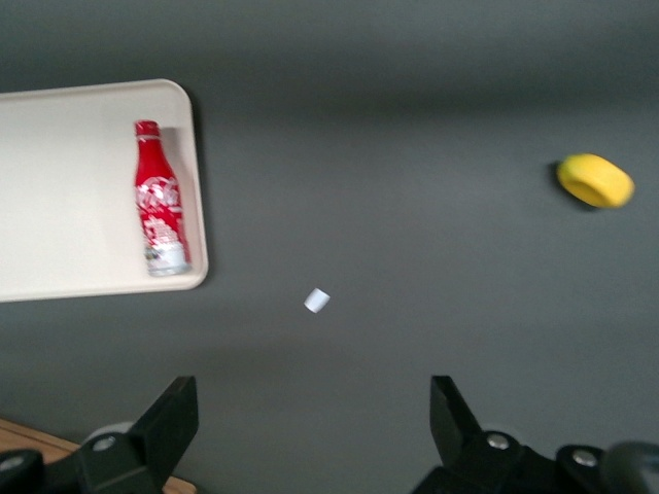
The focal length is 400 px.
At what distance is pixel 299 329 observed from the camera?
53.3 centimetres

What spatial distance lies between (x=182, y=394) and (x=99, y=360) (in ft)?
1.668

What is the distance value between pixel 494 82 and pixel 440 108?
7.7 cm

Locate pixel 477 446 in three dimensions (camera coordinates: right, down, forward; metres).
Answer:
(0.034, 0.048, 0.094)

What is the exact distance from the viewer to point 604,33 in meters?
0.498

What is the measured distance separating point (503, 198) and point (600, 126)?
0.507ft

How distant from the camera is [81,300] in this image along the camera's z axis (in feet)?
1.761

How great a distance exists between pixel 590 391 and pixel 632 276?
165mm

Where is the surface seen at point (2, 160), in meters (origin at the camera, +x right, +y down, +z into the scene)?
(-0.442, -0.117, 0.524)

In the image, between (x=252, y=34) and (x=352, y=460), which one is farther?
(x=352, y=460)

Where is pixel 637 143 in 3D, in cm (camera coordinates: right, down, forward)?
(39.2, -13.4, 50.7)

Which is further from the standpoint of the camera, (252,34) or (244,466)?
(244,466)

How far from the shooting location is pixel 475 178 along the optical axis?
0.513 m

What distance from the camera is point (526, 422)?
1.760ft

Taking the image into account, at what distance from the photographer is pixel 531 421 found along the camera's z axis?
536 mm

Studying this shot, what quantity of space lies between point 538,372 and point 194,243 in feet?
1.617

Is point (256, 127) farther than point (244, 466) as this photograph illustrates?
No

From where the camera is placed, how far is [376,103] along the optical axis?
50.9cm

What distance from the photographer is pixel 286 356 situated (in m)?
0.536

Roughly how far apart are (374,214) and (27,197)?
465 mm

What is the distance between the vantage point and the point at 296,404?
541 mm
